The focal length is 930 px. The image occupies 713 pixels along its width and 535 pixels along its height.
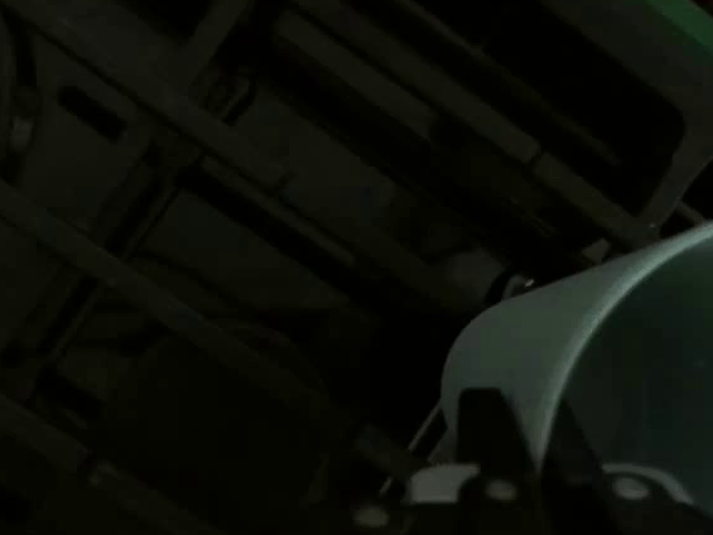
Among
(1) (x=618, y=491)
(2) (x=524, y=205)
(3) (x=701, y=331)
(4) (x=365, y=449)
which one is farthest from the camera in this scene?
(2) (x=524, y=205)

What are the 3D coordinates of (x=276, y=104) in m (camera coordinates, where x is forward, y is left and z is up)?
(0.336, 0.029, 0.058)

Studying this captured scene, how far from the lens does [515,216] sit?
0.330 m

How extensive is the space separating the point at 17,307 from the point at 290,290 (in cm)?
10.0

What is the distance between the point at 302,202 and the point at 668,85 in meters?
0.126

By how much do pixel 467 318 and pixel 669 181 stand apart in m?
0.082

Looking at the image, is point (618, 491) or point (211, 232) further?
point (211, 232)

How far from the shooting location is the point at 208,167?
0.340 m

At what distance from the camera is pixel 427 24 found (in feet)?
1.076

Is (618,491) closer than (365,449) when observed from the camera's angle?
Yes

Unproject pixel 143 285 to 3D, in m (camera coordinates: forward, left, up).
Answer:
(0.272, 0.063, -0.006)

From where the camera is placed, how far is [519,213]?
32.8 cm

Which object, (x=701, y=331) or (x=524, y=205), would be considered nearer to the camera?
(x=701, y=331)

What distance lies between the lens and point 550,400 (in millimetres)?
144

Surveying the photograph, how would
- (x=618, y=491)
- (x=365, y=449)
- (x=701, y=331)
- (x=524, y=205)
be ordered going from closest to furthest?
1. (x=618, y=491)
2. (x=701, y=331)
3. (x=365, y=449)
4. (x=524, y=205)

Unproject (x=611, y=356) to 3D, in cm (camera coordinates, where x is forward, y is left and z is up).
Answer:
(24.8, -6.8, -2.4)

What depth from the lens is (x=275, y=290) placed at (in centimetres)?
33.5

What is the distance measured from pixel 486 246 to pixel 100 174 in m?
0.141

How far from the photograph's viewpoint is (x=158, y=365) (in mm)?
306

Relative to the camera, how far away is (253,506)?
1.002ft

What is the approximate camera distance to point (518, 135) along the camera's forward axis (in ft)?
0.966

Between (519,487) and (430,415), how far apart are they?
194mm

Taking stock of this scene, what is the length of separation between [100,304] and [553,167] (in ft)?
0.503
